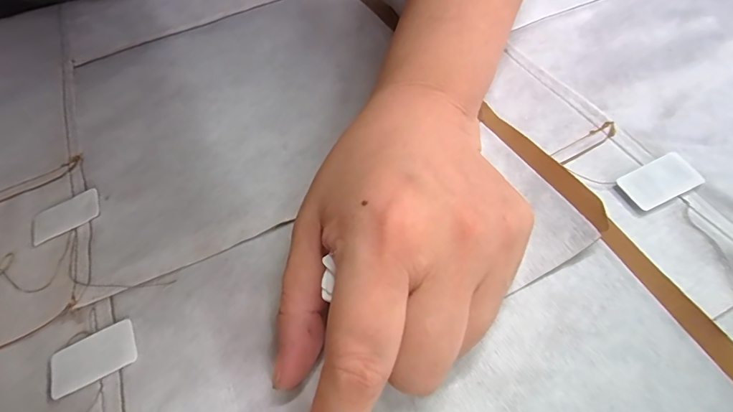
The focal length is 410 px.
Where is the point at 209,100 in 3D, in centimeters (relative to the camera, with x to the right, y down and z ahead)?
(-9.3, -6.2, 24.3)

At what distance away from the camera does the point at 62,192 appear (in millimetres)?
213

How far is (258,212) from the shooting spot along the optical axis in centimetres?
19.3

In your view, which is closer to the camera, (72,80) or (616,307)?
(616,307)

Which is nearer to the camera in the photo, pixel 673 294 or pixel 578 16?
pixel 673 294

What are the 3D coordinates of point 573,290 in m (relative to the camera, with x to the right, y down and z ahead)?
(0.084, 0.034, 0.167)

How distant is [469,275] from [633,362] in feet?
0.254

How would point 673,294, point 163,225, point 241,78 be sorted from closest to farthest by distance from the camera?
point 673,294
point 163,225
point 241,78

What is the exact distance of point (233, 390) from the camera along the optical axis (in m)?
0.153

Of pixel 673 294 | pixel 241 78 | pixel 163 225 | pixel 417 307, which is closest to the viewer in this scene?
pixel 417 307

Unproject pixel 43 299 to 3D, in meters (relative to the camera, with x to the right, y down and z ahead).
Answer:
(-0.141, 0.041, 0.180)

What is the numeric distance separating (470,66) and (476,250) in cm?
9.3

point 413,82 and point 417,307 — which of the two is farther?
point 413,82

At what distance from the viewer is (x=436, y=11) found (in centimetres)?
18.0

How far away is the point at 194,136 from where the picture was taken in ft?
0.756

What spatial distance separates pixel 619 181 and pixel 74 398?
245 millimetres

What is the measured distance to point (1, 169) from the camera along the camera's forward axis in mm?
229

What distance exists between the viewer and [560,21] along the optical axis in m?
0.265

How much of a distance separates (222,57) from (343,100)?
9.2 centimetres

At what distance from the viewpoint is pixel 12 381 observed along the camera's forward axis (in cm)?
16.3

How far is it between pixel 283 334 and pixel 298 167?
3.51 inches

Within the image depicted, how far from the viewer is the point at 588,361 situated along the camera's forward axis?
151 mm

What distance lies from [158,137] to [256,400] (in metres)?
0.157
